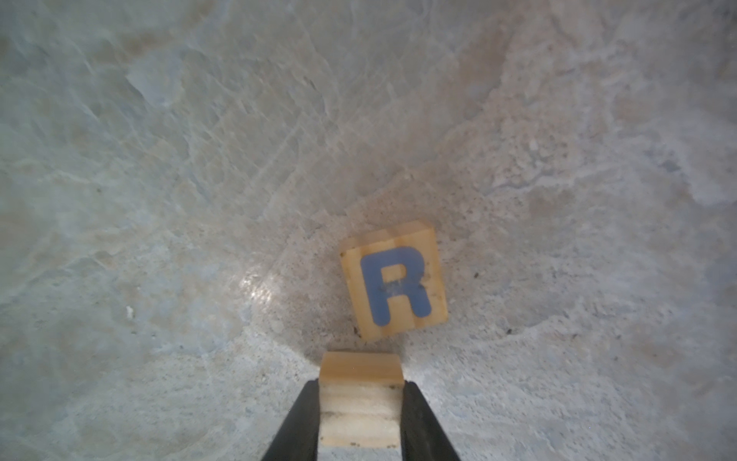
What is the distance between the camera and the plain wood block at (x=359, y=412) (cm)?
Maybe 9.0cm.
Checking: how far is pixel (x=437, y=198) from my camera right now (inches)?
Depth: 3.4in.
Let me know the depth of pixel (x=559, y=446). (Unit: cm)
11.6cm or so.
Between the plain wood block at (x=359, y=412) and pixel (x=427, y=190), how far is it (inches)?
Looks like 2.9in.
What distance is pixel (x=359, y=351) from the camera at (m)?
0.104m from the camera.
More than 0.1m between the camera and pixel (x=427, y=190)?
no
